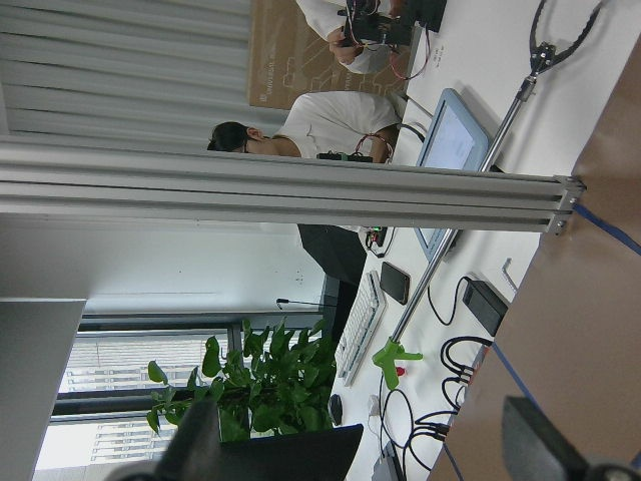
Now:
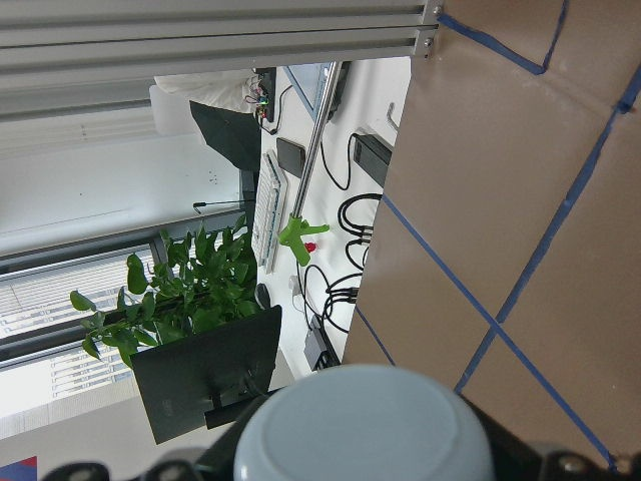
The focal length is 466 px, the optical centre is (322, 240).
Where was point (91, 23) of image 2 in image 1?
[304, 184]
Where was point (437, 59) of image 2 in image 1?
[567, 238]
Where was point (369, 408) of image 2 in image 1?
out of view
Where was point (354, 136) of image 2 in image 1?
[465, 279]
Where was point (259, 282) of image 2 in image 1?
[334, 392]
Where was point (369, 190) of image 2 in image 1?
[474, 332]
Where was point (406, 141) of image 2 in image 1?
[525, 300]
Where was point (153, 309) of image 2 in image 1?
[220, 395]
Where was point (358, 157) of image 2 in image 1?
[467, 299]
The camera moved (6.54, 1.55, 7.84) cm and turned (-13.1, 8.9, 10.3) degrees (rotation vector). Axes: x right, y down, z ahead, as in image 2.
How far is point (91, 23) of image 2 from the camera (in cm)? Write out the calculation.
In image 1: (304, 184)
Lens distortion: small
With the camera's turn undone = (304, 184) rotated by (13.1, -8.9, -10.3) degrees = (207, 80)
Disparity in x = 207 - 91 = 116 px
Pixels from centre = 207 - 322 = -115 px
Depth = (focal length * move right - pixels from centre * move ahead) / disparity = (466 * 6.54 - (-115) * 7.84) / 116 = (3047.64 - (-901.6)) / 116 = 3949.24 / 116 = 34.0 cm
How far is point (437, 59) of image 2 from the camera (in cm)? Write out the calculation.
In image 1: (567, 238)
Lens distortion: small
With the camera's turn undone = (567, 238) rotated by (13.1, -8.9, -10.3) degrees = (475, 97)
Disparity in x = 475 - 437 = 38 px
Pixels from centre = 475 - 322 = 153 px
Depth = (focal length * move right - pixels from centre * move ahead) / disparity = (466 * 6.54 - 153 * 7.84) / 38 = (3047.64 - 1199.52) / 38 = 1848.12 / 38 = 48.6 cm
